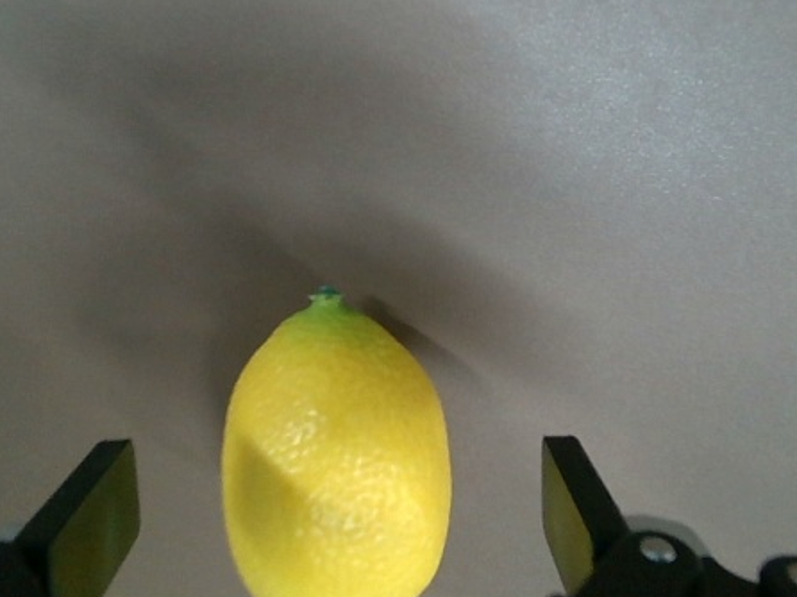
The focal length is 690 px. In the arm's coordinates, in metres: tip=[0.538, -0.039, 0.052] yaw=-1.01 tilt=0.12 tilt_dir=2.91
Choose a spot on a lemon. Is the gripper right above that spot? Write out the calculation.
Lemon: pixel (338, 462)
Where the gripper would land: (341, 447)
Offset right in the picture ≈ 0.001 m
Offset up in the picture ≈ 0.001 m
Picture right, in the arm's axes = (cos(yaw), sin(yaw)) = (cos(-1.01), sin(-1.01)) = (0.532, -0.847)
Picture up, in the arm's axes = (-sin(yaw), cos(yaw)) = (0.847, 0.532)
Move = offset right × picture right + offset up × picture up = 0.001 × (0.532, -0.847) + 0.001 × (0.847, 0.532) = (0.001, 0.000) m
New position = tip + move = (0.538, -0.039) + (0.001, 0.000) = (0.539, -0.039) m
Length of the move = √(0.001² + 0.000²) = 0.001 m
Lined up (within 0.02 m)? 0.001 < 0.02, so yes
